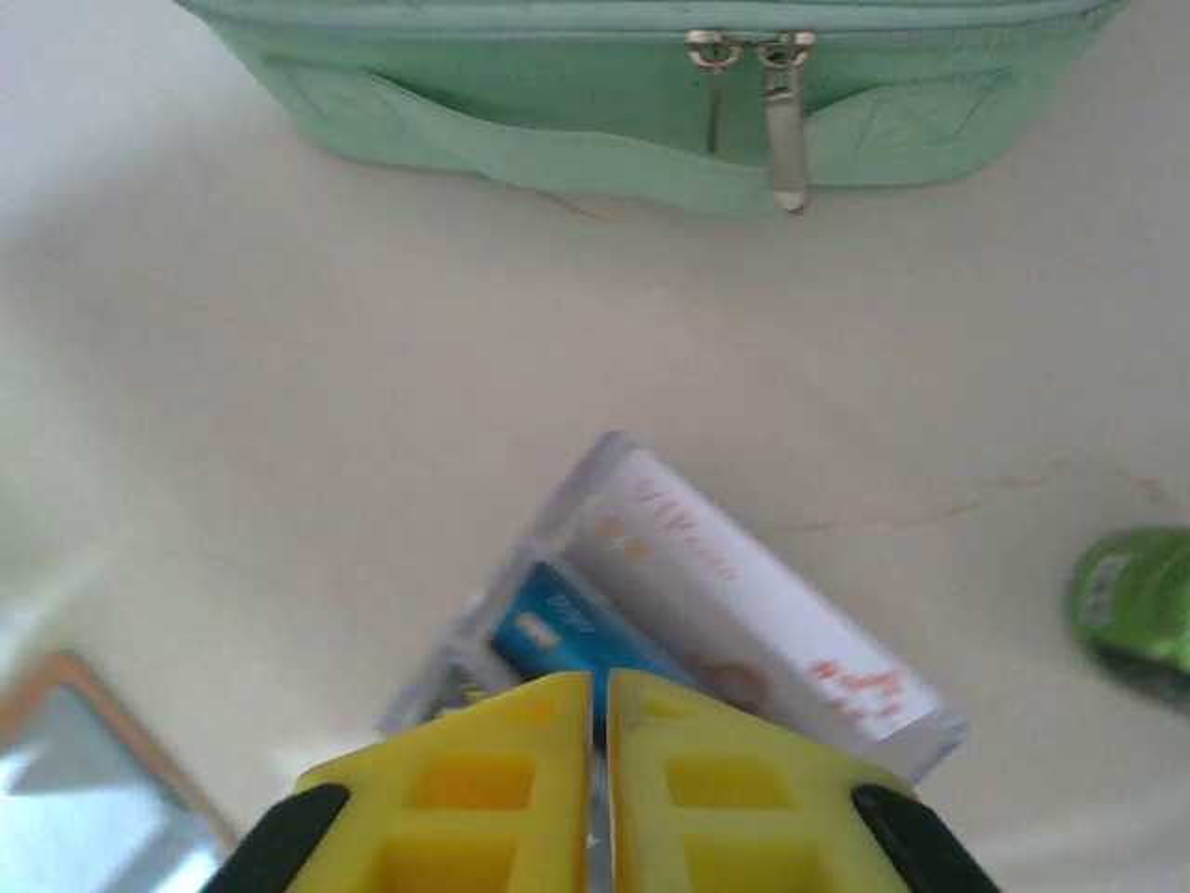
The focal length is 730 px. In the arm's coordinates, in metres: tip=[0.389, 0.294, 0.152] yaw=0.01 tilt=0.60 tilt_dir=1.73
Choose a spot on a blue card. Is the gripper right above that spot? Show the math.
Blue card: pixel (568, 633)
Going straight down, the gripper lands at: (632, 631)
Offset right in the picture ~ -0.017 m
Offset up in the picture ~ -0.002 m
Picture right, in the arm's axes = (cos(yaw), sin(yaw)) = (cos(0.01), sin(0.01)) = (1.000, 0.010)
Picture up, in the arm's axes = (-sin(yaw), cos(yaw)) = (-0.010, 1.000)
Move = offset right * picture right + offset up * picture up = -0.017 * (1.000, 0.010) + (-0.002) * (-0.010, 1.000) = (-0.017, -0.002) m
Goal = tip + move = (0.389, 0.294) + (-0.017, -0.002) = (0.372, 0.292) m
Length of the move = sqrt((-0.017)**2 + (-0.002)**2) = 0.017 m
Lined up (within 0.02 m)? 0.017 < 0.02, so yes
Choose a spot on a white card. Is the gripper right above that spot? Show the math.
White card: pixel (744, 605)
Going straight down, the gripper lands at: (632, 631)
Offset right in the picture ~ 0.025 m
Offset up in the picture ~ 0.007 m
Picture right, in the arm's axes = (cos(yaw), sin(yaw)) = (cos(0.01), sin(0.01)) = (1.000, 0.010)
Picture up, in the arm's axes = (-sin(yaw), cos(yaw)) = (-0.010, 1.000)
Move = offset right * picture right + offset up * picture up = 0.025 * (1.000, 0.010) + 0.007 * (-0.010, 1.000) = (0.025, 0.007) m
Goal = tip + move = (0.389, 0.294) + (0.025, 0.007) = (0.414, 0.301) m
Length of the move = sqrt(0.025**2 + 0.007**2) = 0.026 m
Lined up (within 0.02 m)? 0.026 >= 0.02, so no
